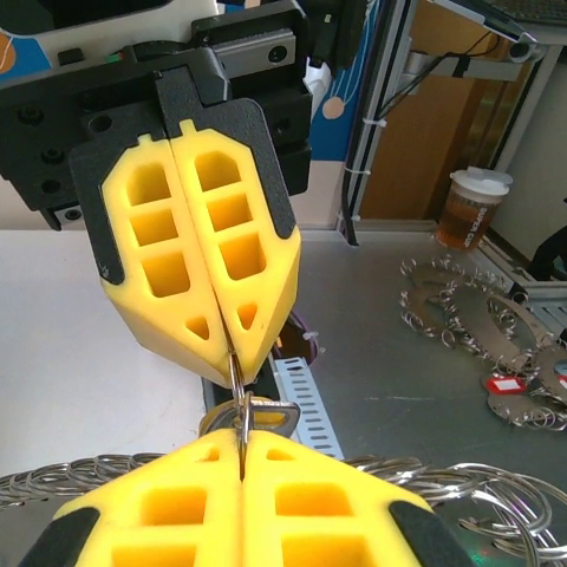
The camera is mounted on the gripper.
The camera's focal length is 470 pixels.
How far are the cup located at x=478, y=189 and the red tag located at x=500, y=384 from each other? Answer: 35.9 cm
The cup length? Answer: 14.1 cm
Say the depth of the red tag located at x=500, y=384. Answer: 56.0 cm
